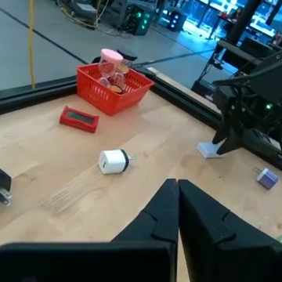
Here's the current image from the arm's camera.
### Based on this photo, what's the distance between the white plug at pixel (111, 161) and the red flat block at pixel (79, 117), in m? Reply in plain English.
The distance separating the white plug at pixel (111, 161) and the red flat block at pixel (79, 117) is roughly 0.125m.

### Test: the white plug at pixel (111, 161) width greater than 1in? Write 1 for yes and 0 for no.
1

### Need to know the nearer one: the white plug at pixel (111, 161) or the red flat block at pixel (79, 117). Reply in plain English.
Of the white plug at pixel (111, 161) and the red flat block at pixel (79, 117), the shallower in depth is the white plug.

